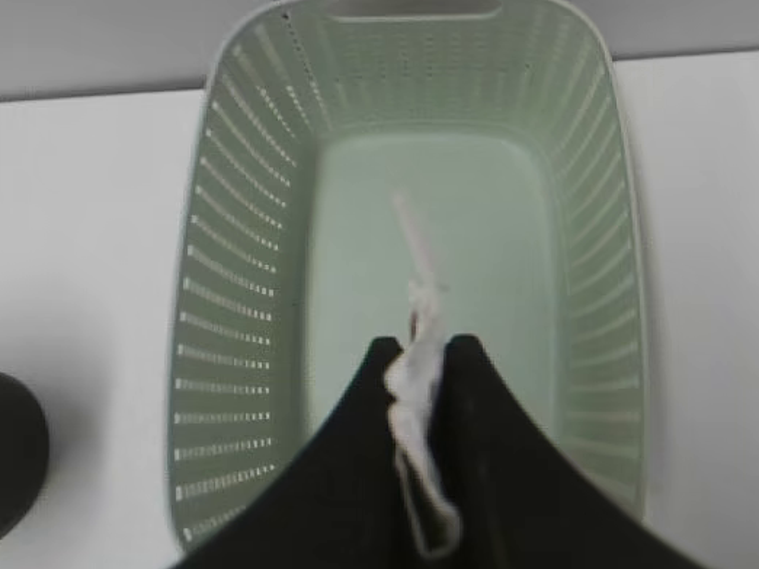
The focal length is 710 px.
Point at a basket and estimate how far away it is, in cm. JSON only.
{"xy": [458, 90], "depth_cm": 33.4}
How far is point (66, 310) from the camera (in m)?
0.327
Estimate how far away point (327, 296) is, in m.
0.326
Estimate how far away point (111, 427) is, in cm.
31.3
